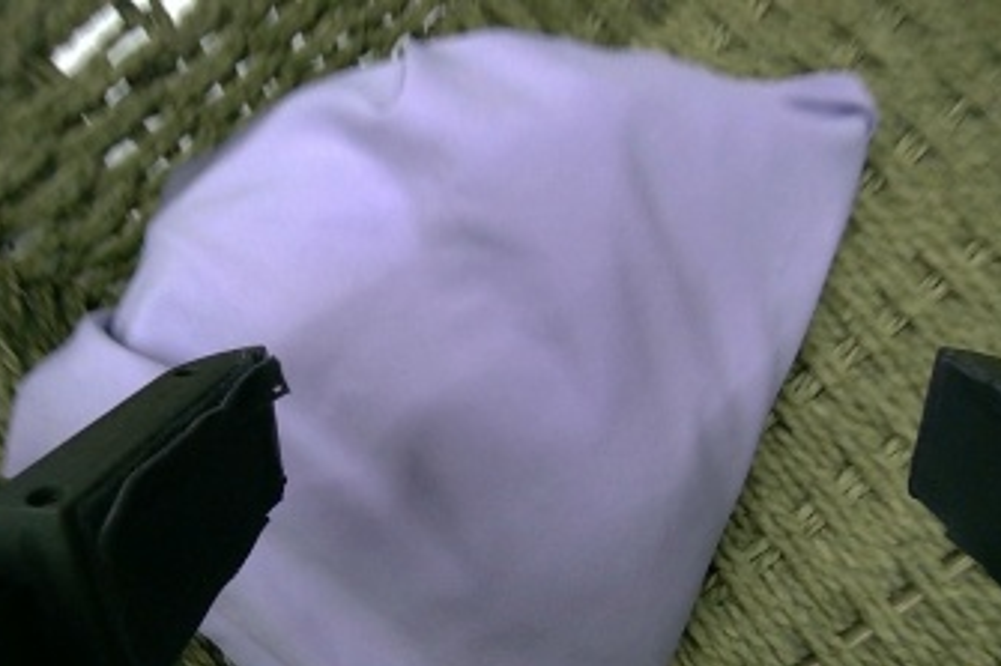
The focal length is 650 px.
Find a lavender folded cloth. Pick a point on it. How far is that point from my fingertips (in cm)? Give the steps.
Where the fingertips would meet: pixel (604, 370), depth ≈ 11.2 cm
Lavender folded cloth: pixel (512, 359), depth ≈ 11.0 cm
Ahead = object depth − fingertip depth = 11.0 − 11.2 = -0.2 cm
Right of the fingertips ≈ -1.6 cm
Down from the fingertips ≈ -0.2 cm
Straight-line distance = √(ahead² + right² + down²) = √((-0.2)² + (-1.6)² + (-0.2)²) = 1.6 cm
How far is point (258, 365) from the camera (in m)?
0.084
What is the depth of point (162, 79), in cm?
14.1
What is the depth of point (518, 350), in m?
0.111
